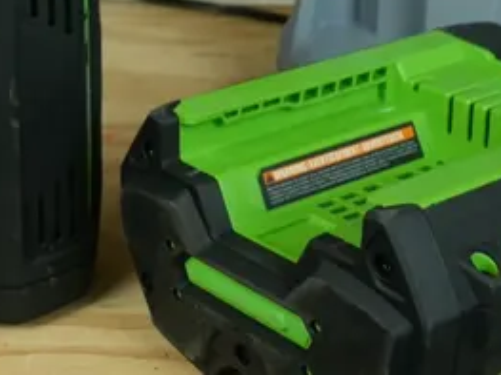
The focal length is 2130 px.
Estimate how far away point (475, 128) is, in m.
0.84
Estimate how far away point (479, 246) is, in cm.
71.4
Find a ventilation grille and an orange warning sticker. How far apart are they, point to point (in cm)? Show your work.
Ventilation grille: pixel (311, 94), depth: about 83.8 cm
Orange warning sticker: pixel (340, 166), depth: about 82.3 cm
Gap in the image plane: about 2.9 cm
Depth gap = 83.8 - 82.3 = 1.5 cm
Distance = sqrt(gap in the image plane^2 + depth gap^2) = sqrt(2.9^2 + 1.5^2) = 3.3 cm
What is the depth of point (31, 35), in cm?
78.5
